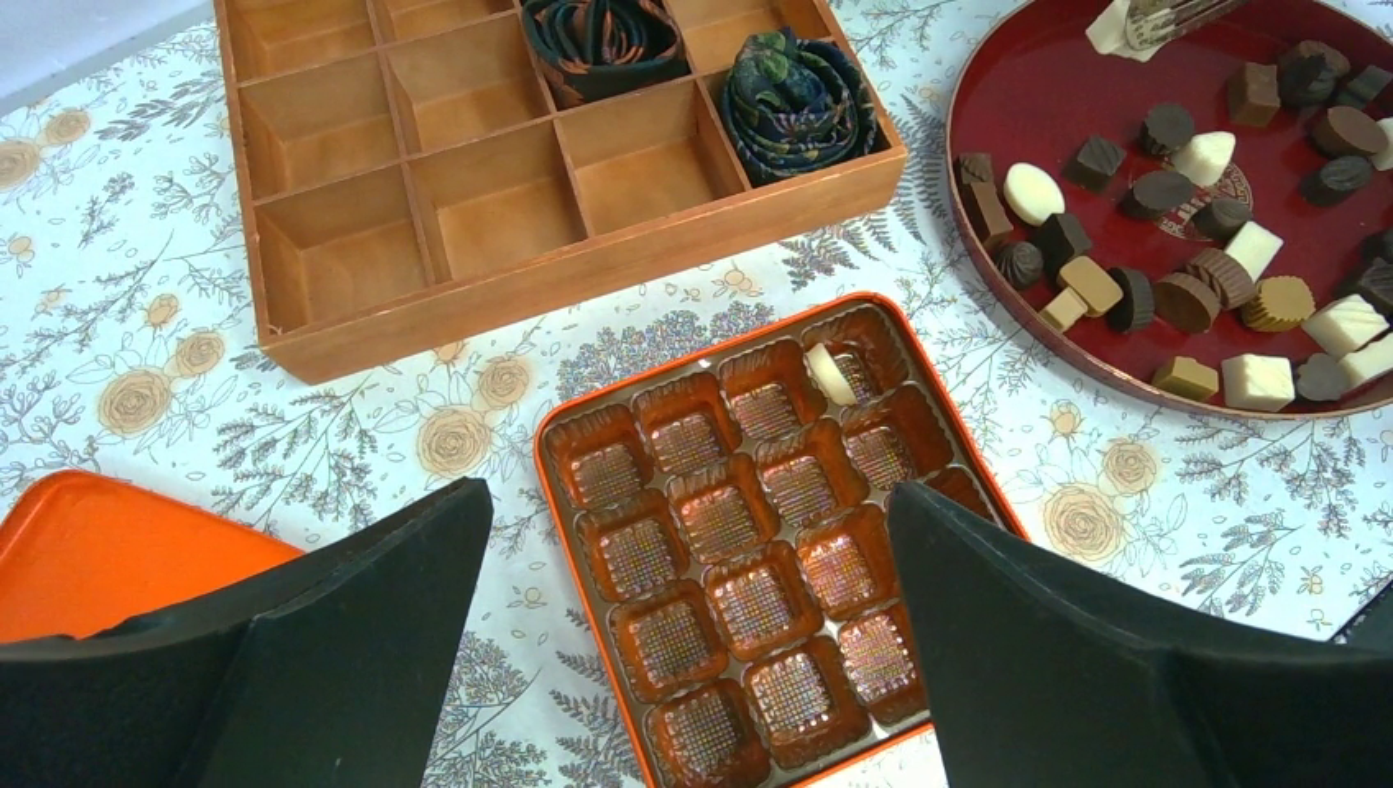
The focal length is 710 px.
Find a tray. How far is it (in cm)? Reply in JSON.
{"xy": [718, 476], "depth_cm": 34.3}
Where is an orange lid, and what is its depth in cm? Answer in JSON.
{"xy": [114, 554], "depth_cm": 35.2}
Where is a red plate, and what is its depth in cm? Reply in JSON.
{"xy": [1047, 94], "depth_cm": 44.1}
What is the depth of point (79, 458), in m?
0.373
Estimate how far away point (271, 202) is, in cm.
37.2
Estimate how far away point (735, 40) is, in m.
0.460
